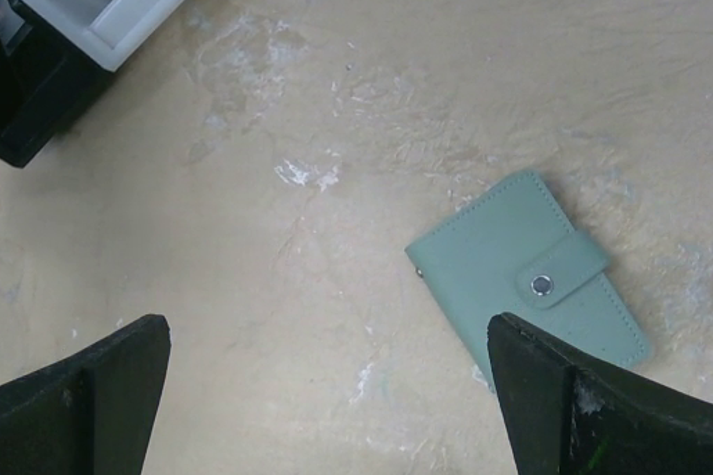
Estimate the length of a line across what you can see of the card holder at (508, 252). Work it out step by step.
True span ~ 8.2 cm
Edges: (461, 340), (603, 250)
Apparent span = sqrt((603 - 461)**2 + (340 - 250)**2) = 168 px
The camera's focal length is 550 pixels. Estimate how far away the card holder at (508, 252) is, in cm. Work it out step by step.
Depth = focal length * true span / apparent span = 550 * 8.2 / 168 = 26.8 cm
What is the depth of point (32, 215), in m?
0.460
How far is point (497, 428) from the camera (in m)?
0.296
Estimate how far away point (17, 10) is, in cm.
33.7
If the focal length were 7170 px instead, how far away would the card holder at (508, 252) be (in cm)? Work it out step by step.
Depth = focal length * true span / apparent span = 7170 * 8.2 / 168 = 350.0 cm
